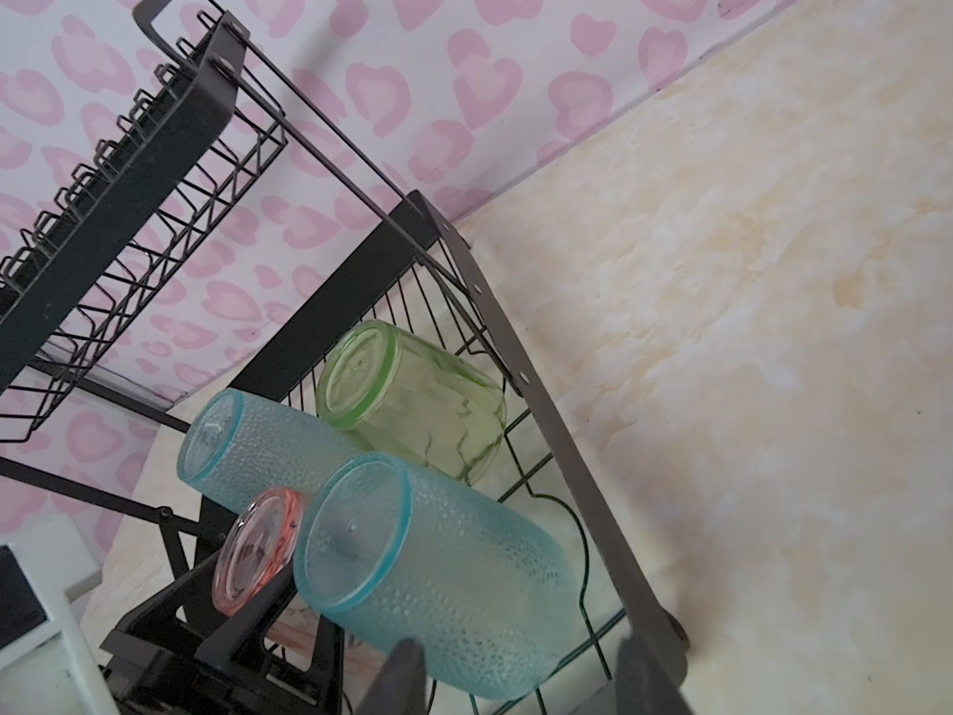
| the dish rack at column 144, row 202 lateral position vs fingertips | 0.161 meters left |
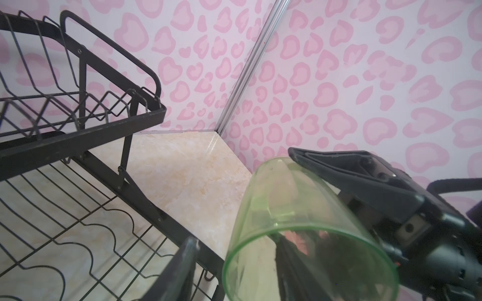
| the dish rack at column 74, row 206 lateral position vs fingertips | 0.280 meters left |
